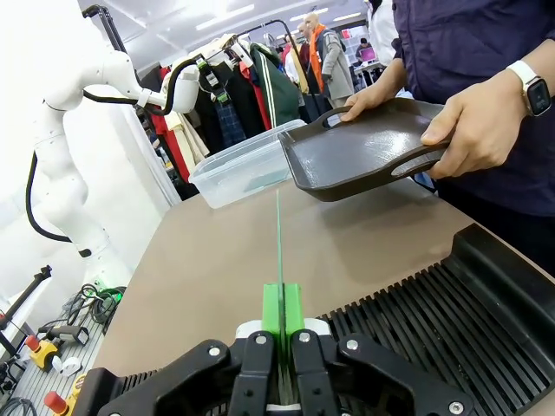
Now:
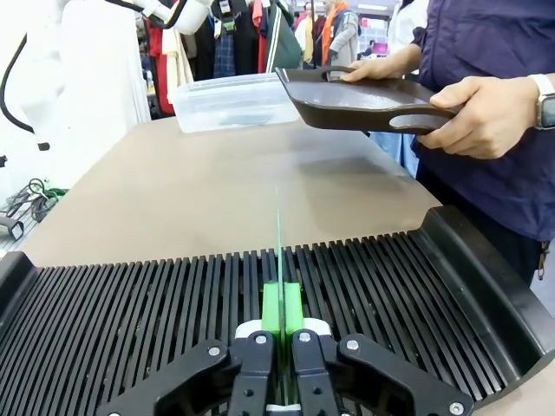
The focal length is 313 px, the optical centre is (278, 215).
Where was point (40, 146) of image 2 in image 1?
[81, 253]
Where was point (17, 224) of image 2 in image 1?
[81, 331]
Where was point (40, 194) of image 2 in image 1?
[94, 297]
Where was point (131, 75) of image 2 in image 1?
[146, 158]
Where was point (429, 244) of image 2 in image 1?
[462, 268]
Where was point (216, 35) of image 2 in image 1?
[213, 99]
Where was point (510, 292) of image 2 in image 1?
[539, 297]
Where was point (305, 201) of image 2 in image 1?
[343, 254]
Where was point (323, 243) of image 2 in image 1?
[368, 297]
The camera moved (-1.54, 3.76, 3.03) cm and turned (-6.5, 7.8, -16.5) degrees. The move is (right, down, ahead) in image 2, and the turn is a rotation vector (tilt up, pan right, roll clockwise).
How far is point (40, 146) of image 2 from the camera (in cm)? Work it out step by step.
Same point in image 1: (81, 253)
Lens distortion: too large to triangulate
Depth ≈ 70.9 cm
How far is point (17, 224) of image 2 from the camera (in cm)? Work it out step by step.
Same point in image 1: (81, 331)
Lens distortion: too large to triangulate
Depth ≈ 60.3 cm
